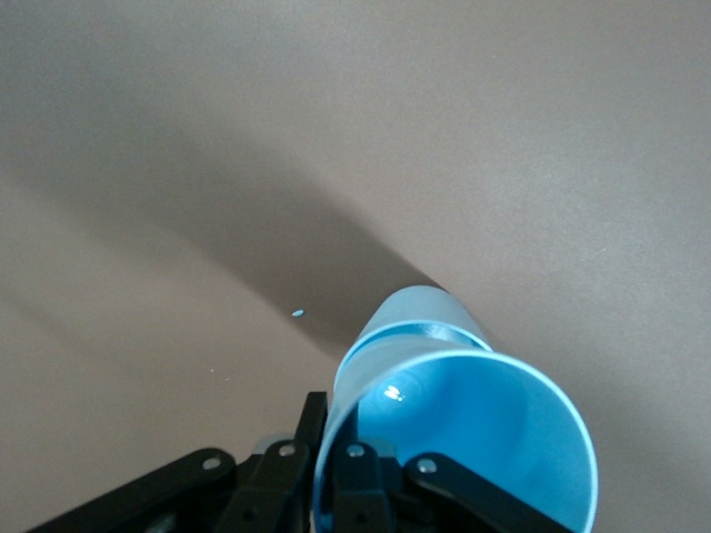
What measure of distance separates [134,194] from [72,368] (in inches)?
5.20

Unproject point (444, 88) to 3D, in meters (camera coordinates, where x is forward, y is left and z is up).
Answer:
(0.221, -0.044, 0.094)

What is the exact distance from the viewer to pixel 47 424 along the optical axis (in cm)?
30.3

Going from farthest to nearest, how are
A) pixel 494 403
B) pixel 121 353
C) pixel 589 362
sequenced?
pixel 121 353
pixel 589 362
pixel 494 403

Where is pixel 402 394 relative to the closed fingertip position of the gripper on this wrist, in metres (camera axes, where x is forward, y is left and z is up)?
(0.066, -0.034, -0.004)

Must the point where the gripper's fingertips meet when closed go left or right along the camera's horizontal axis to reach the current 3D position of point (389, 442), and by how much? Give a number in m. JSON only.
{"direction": "right", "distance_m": 0.019}

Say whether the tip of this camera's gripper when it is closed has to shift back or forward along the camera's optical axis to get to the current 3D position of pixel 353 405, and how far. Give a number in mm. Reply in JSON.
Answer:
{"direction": "back", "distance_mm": 38}

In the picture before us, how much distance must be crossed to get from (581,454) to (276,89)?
8.37 inches

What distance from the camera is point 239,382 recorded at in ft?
0.924

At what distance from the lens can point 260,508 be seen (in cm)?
8.8

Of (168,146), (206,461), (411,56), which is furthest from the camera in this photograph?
(168,146)

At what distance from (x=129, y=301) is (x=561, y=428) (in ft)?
0.820

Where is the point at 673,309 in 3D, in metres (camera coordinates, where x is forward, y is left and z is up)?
(0.246, -0.182, -0.022)

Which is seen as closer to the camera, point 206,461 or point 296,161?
point 206,461

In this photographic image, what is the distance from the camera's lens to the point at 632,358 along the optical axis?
0.843 feet

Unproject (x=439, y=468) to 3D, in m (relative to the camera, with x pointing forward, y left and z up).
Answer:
(0.108, -0.020, -0.050)

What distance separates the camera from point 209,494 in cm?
10.6

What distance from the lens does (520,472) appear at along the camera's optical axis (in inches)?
6.08

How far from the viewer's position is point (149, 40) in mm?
224

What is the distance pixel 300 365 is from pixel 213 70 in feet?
0.584

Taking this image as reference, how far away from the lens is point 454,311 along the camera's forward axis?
226 millimetres

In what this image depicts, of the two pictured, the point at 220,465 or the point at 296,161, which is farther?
the point at 296,161

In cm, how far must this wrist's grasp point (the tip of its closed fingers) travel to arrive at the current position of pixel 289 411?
13.0

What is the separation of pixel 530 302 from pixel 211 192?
195mm

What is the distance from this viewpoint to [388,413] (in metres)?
0.225

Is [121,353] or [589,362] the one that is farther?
[121,353]

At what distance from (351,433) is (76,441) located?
0.904 ft
